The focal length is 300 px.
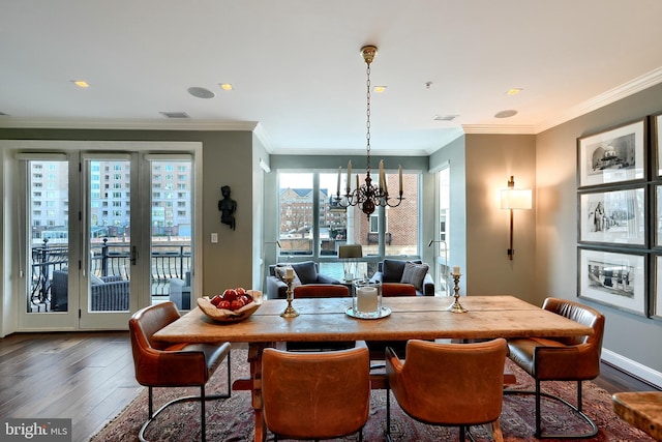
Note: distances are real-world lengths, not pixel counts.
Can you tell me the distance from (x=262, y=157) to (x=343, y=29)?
297 centimetres

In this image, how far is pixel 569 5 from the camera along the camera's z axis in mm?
1775

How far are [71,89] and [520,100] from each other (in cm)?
453

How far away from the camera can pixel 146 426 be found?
6.89 ft

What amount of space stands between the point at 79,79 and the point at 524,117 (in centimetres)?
474

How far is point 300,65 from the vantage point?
2482 mm

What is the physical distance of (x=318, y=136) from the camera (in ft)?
14.9

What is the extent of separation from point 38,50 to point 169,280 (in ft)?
8.84

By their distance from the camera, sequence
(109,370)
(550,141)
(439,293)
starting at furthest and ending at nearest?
(439,293) → (550,141) → (109,370)

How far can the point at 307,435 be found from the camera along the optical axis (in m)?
1.41

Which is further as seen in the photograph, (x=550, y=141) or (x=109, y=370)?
(x=550, y=141)

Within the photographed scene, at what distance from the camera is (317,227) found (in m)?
5.59

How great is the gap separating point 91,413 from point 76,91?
2.89 metres

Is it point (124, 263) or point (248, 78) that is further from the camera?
point (124, 263)

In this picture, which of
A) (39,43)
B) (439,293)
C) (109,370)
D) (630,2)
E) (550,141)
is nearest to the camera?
(630,2)

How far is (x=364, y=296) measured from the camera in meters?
2.03

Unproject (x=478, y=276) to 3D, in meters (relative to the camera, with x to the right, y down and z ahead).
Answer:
(1.97, 0.75, 4.05)

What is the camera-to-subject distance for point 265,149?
198 inches

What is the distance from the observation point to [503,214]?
13.3 feet

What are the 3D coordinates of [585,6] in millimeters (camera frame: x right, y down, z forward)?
(1503, -1262, 1784)

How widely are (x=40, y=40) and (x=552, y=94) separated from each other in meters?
4.39

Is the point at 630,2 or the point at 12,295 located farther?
the point at 12,295

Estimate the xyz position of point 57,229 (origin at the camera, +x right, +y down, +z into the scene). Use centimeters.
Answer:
(-357, 11, 395)
